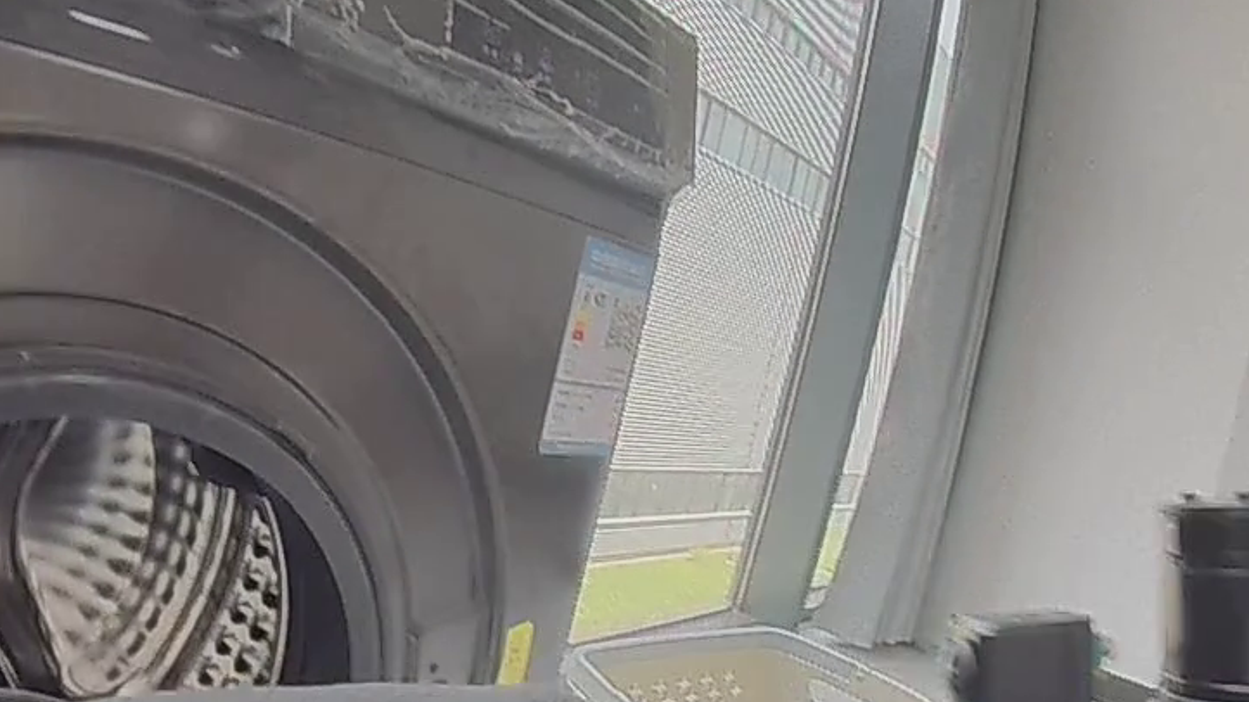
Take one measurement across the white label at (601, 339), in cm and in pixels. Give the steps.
Real size ~ 11.0 cm
Edges: (572, 454), (625, 247)
Apparent size = sqrt((625 - 572)**2 + (454 - 247)**2) = 214 px
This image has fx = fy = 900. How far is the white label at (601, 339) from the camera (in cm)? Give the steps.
Depth = focal length * real size / apparent size = 900 * 11.0 / 214 = 46.3 cm
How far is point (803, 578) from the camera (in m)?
2.12
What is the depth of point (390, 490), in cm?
39.3
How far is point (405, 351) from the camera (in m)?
0.37
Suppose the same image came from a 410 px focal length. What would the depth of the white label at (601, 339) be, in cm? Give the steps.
Depth = focal length * real size / apparent size = 410 * 11.0 / 214 = 21.1 cm
